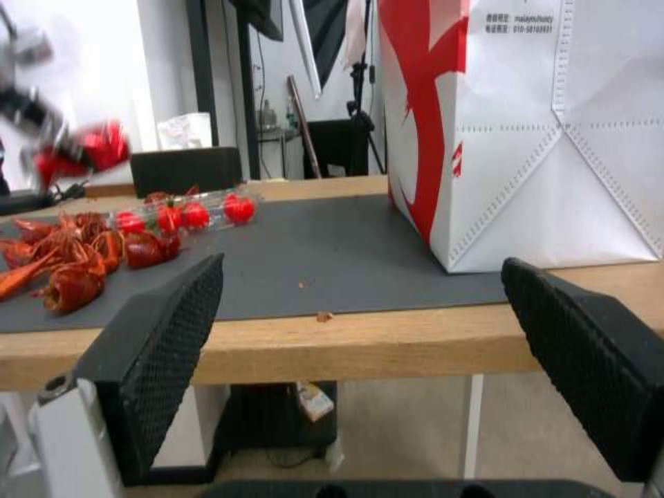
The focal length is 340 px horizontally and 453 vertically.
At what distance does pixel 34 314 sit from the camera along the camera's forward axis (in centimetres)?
29.1

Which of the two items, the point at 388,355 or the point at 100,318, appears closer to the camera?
the point at 388,355

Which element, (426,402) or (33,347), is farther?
(426,402)

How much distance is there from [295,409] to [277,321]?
1.13 metres

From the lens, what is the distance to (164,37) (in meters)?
0.90

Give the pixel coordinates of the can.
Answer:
(93, 149)

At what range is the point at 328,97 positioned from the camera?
286.3 centimetres

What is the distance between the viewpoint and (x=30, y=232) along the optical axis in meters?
0.44

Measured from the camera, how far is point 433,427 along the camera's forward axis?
1.30 meters

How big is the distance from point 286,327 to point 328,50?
4.201ft

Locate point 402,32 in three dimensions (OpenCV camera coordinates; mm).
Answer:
(70, -166, 336)

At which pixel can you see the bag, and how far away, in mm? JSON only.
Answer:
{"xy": [553, 137], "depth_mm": 277}

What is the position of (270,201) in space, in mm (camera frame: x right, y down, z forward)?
(-123, -73, 658)

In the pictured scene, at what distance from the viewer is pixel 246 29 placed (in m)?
1.37

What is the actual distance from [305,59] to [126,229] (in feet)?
3.45

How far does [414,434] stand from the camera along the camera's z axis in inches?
50.42

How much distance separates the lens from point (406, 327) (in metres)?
0.23

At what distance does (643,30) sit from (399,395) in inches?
52.78

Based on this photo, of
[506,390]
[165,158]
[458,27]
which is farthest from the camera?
[506,390]
